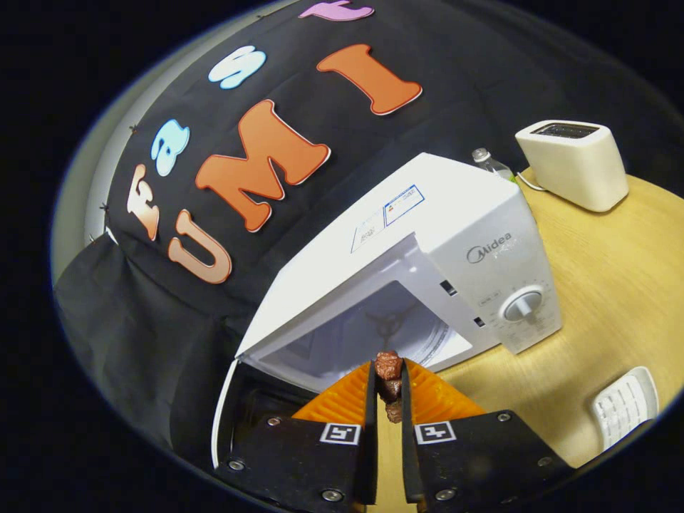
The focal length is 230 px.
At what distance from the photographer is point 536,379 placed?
14.4 cm

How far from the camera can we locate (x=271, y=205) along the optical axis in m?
0.573

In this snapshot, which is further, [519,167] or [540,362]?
[519,167]

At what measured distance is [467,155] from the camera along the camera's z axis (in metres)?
0.445

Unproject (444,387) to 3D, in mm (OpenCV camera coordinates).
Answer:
(48, 74, 86)

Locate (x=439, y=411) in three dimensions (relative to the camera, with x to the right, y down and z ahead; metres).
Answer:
(0.037, 0.075, 0.067)

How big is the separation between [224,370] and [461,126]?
1.202m

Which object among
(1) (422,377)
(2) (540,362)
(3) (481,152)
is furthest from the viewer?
(3) (481,152)

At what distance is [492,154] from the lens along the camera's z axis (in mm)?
428

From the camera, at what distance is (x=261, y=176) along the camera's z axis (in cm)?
53.0

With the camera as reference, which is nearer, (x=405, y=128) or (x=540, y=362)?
(x=540, y=362)

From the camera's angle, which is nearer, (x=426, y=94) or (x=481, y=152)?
(x=481, y=152)

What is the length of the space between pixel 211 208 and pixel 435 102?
678 millimetres

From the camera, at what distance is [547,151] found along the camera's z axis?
21.9 cm

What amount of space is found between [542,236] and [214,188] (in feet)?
2.570

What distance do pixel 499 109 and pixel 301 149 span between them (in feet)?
1.696

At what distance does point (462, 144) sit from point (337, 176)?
1.052ft

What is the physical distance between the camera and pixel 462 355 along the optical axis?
22.6 centimetres

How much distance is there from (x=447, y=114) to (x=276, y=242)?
1.939ft

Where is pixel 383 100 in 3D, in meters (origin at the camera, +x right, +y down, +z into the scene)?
(0.072, -0.412, 0.400)

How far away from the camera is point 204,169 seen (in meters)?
0.519

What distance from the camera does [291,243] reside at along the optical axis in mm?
631

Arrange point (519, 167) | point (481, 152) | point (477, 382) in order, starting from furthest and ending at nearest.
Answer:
point (519, 167)
point (481, 152)
point (477, 382)
